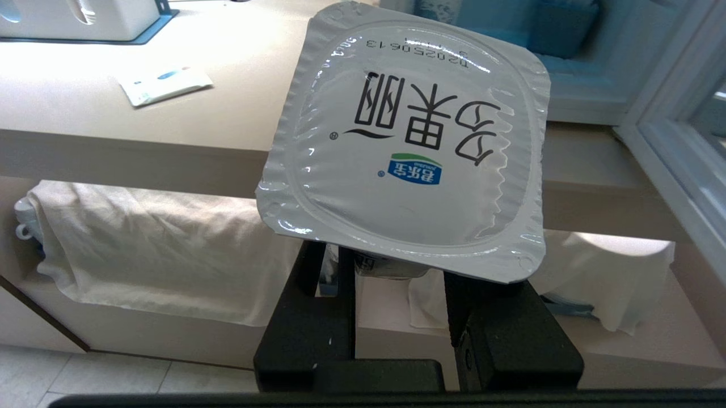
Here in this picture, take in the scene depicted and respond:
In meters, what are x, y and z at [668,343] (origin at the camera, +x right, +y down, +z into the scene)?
(0.694, 0.317, 0.831)

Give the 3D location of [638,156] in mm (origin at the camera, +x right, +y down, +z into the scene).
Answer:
(344, -61, 458)

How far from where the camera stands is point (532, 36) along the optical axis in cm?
58.3

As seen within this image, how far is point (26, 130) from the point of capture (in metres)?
0.50

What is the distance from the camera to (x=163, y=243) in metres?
0.84

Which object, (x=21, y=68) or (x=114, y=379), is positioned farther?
(x=114, y=379)

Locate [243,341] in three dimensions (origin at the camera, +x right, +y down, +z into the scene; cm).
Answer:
(-31.4, 35.8, 95.7)

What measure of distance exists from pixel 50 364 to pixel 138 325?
18.38 inches

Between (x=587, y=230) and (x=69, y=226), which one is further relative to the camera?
(x=69, y=226)

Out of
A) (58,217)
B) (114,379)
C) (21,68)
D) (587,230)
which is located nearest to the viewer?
(587,230)

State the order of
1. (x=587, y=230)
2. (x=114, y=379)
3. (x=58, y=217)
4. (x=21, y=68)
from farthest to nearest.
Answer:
1. (x=114, y=379)
2. (x=58, y=217)
3. (x=21, y=68)
4. (x=587, y=230)

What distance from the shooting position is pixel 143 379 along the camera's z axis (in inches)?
43.86

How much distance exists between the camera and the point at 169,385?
1.09 meters

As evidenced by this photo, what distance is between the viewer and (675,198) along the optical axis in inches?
15.33

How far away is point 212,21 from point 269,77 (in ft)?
1.00

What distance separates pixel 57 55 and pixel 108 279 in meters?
0.51

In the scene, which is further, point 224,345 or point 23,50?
point 224,345

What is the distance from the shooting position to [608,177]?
0.47 meters

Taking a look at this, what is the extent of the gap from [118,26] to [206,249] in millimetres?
468

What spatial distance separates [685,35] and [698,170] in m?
0.15

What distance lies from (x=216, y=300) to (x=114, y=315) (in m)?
0.30

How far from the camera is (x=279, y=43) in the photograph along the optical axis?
72.5cm

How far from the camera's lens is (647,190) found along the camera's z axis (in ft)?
1.50
